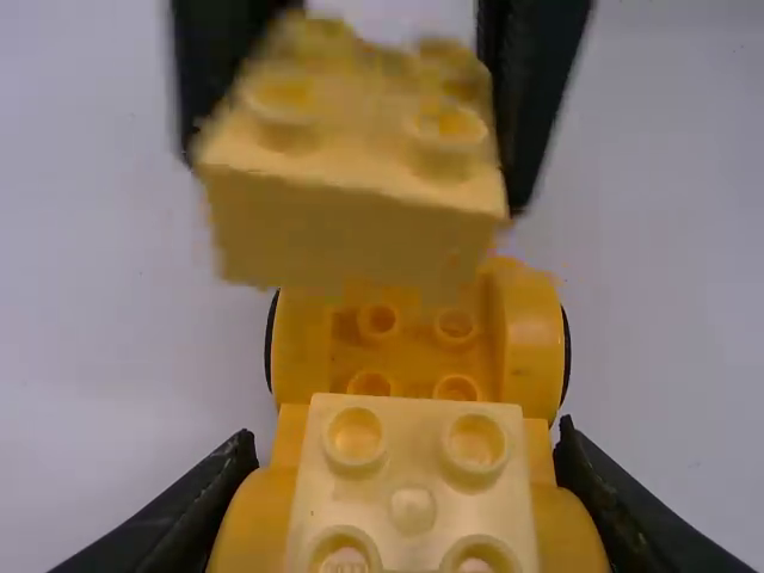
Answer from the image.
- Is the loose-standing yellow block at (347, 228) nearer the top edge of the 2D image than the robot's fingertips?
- yes
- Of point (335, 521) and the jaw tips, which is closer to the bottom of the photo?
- point (335, 521)
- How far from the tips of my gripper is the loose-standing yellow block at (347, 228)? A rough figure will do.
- 6cm
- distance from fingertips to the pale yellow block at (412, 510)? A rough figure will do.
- 3cm
